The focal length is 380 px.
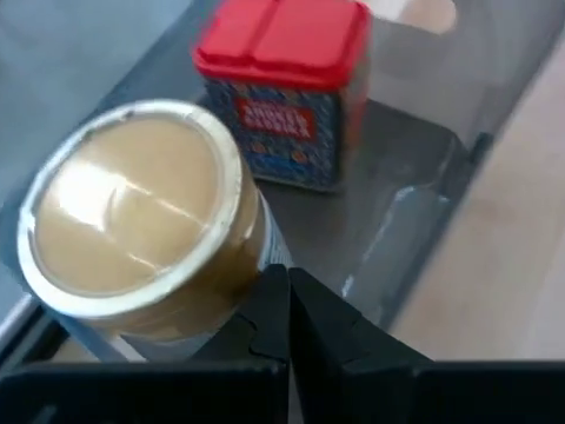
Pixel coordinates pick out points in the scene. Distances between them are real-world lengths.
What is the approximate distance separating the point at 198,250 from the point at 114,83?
1.731 meters

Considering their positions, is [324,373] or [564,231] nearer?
[324,373]

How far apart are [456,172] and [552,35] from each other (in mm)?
116

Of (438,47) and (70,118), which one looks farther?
(70,118)

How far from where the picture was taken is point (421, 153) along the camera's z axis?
217 mm

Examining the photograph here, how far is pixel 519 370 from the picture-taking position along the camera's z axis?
0.121 feet

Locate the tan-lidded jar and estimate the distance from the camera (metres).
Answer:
(140, 230), 0.086 metres

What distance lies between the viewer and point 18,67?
171.2cm

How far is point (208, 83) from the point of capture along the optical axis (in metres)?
0.156

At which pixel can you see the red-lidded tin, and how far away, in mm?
(284, 94), 151 mm

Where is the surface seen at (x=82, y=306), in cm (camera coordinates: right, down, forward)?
(-4.2, 2.0, 7.6)

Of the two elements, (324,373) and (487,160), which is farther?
(487,160)

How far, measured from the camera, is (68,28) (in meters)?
1.787

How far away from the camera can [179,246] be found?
0.083 metres

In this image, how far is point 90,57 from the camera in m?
1.668

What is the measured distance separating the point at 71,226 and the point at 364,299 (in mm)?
137

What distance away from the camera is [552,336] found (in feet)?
0.552

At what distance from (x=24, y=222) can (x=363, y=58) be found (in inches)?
5.19

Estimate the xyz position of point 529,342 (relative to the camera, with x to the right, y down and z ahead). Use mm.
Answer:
(104, 55, 168)
